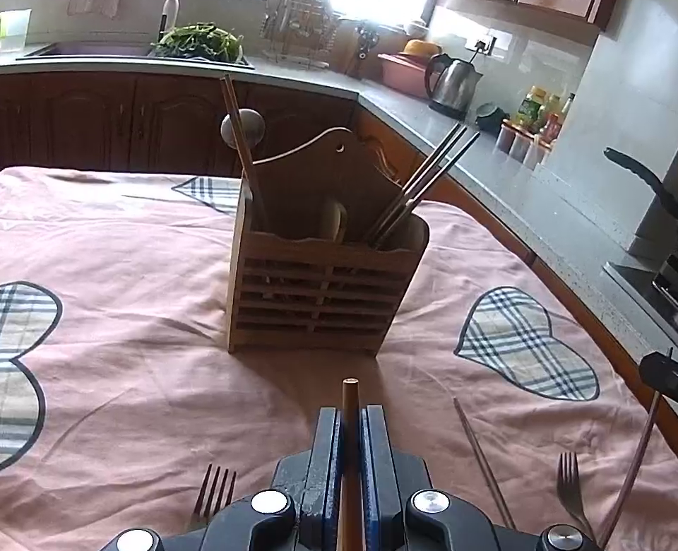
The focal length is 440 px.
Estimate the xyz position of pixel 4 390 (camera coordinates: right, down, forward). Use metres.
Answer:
(-0.249, 0.080, 0.245)

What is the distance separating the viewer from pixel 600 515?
0.952ft

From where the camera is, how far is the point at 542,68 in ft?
4.27

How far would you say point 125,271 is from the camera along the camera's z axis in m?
0.40

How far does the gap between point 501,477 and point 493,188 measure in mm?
633

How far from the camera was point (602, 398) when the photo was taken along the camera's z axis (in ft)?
1.40

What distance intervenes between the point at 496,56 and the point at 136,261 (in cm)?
163.0

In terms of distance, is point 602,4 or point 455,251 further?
point 602,4

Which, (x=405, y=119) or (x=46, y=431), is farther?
(x=405, y=119)

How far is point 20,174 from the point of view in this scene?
1.614 feet

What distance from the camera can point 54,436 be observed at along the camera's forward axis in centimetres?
23.6

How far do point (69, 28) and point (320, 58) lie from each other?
3.498ft

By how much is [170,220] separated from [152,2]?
4.774 feet

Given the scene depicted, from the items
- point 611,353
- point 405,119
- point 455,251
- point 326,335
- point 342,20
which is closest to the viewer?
point 326,335

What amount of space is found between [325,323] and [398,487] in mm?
292

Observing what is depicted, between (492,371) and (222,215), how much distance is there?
374 mm

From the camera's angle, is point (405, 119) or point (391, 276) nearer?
point (391, 276)

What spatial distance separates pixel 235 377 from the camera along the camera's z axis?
1.107ft

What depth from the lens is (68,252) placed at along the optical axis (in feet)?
1.31

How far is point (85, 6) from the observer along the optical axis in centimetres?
128.4

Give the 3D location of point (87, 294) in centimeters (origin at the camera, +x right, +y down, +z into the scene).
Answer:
(-23.4, 1.4, 35.9)

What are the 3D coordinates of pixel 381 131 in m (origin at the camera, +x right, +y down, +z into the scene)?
(0.122, -0.421, 1.218)

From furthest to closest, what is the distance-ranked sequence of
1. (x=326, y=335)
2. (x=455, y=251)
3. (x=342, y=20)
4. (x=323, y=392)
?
(x=342, y=20), (x=455, y=251), (x=326, y=335), (x=323, y=392)
